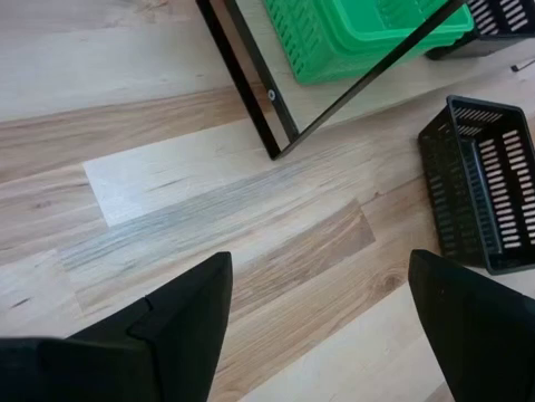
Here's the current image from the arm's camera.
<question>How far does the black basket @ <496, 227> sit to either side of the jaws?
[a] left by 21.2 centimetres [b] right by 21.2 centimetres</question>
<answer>[b] right by 21.2 centimetres</answer>
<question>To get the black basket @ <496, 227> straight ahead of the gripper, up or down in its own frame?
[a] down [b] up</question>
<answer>[a] down</answer>
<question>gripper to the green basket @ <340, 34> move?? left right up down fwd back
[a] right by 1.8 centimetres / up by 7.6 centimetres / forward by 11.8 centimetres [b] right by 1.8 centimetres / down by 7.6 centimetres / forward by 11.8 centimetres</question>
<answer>[a] right by 1.8 centimetres / up by 7.6 centimetres / forward by 11.8 centimetres</answer>
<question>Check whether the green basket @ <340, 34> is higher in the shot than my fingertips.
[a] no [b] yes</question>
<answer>[b] yes</answer>
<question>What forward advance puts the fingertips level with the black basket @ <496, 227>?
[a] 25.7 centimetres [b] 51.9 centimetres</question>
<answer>[a] 25.7 centimetres</answer>
